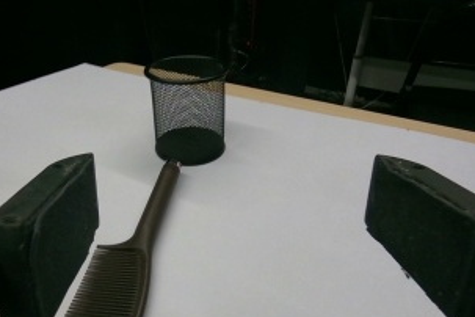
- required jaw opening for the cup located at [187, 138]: 7.3 cm
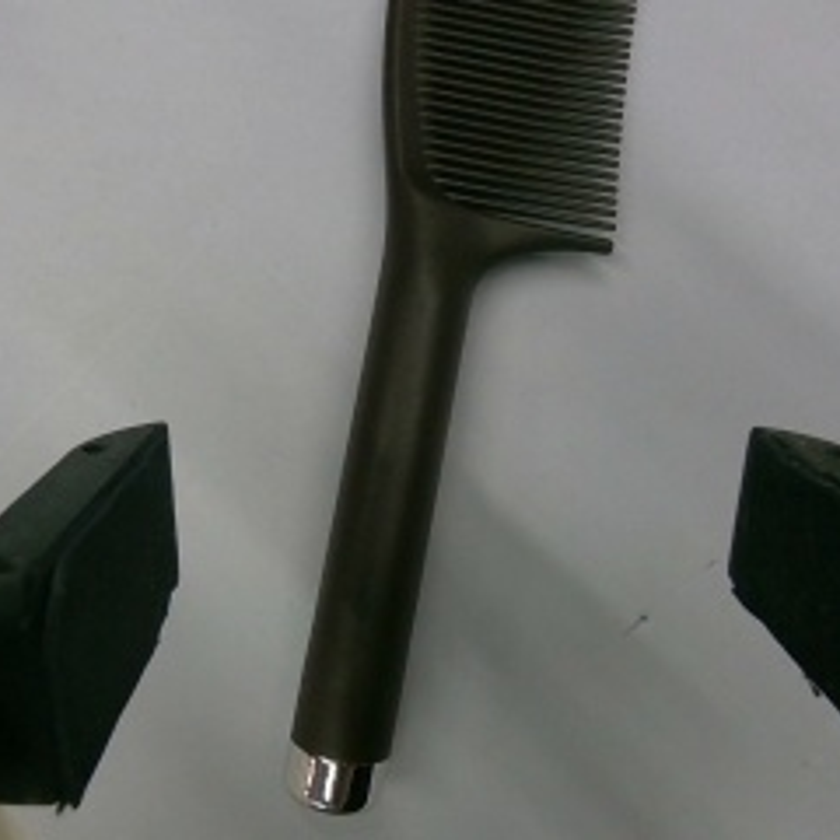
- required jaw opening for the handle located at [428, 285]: 1.8 cm
